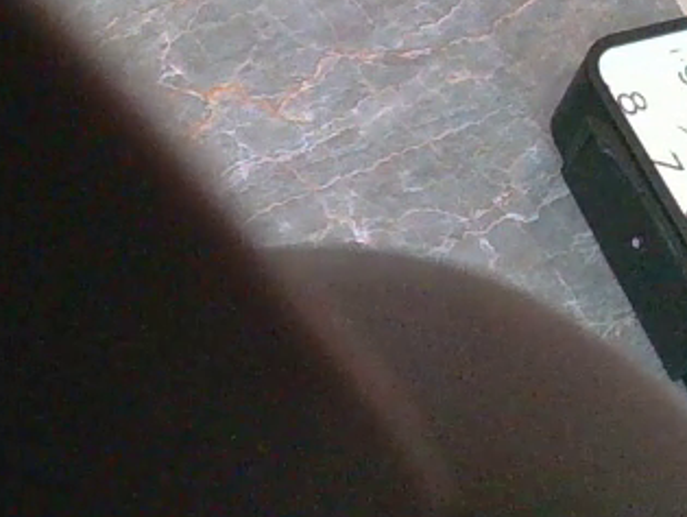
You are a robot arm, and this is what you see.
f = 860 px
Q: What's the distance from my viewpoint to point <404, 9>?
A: approx. 35.3 centimetres
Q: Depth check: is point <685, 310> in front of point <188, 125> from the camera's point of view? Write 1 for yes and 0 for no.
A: 1
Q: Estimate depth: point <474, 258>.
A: approx. 30.7 centimetres
